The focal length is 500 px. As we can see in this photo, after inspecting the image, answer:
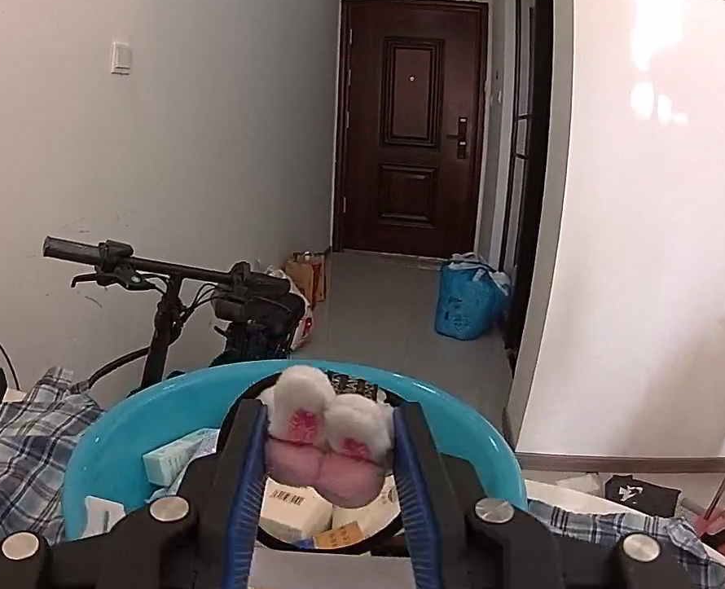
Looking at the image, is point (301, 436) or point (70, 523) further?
point (70, 523)

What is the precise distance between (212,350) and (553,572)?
2159 millimetres

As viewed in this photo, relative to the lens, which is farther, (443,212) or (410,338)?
(443,212)

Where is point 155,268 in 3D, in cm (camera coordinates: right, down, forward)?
(-35.7, -4.5, 81.2)

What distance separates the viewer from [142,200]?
144.5 cm

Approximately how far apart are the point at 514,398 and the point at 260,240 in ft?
5.024

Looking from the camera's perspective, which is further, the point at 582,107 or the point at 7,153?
the point at 582,107

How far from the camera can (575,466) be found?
5.303 ft

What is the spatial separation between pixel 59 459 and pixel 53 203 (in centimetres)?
84.8

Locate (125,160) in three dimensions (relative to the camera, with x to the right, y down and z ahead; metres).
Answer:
(-0.692, -0.396, 1.315)

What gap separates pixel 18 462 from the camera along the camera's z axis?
0.391 m

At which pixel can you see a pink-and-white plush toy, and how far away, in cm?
(335,433), 10.8 cm

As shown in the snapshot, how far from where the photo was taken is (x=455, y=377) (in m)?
2.300

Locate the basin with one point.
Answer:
(98, 459)

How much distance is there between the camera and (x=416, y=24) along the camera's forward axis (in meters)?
3.657

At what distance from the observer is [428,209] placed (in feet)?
13.565

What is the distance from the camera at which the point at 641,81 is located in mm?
1209

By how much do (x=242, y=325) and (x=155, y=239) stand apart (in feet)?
1.685

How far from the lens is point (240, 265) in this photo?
0.952 meters
